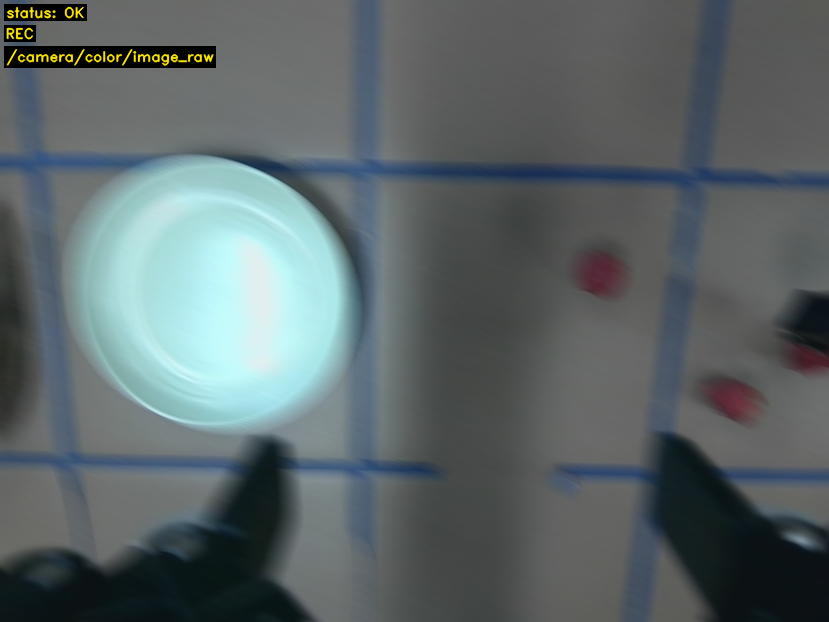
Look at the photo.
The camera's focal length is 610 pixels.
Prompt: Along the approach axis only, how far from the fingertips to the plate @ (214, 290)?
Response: 28.8 cm from the fingertips.

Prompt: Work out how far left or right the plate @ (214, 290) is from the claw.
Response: 17.3 cm left or so.

